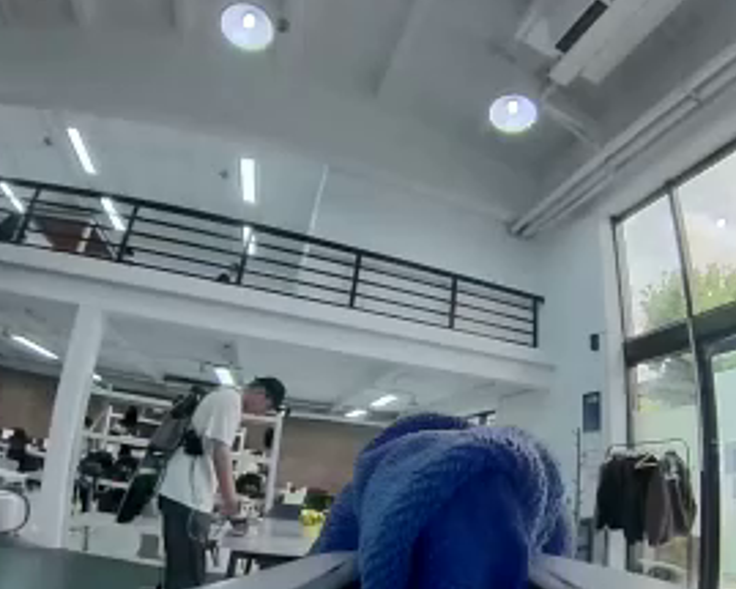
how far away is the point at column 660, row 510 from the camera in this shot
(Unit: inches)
103.9

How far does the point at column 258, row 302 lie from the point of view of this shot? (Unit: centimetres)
423.6

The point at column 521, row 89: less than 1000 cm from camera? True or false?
true

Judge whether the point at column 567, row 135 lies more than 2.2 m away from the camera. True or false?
true

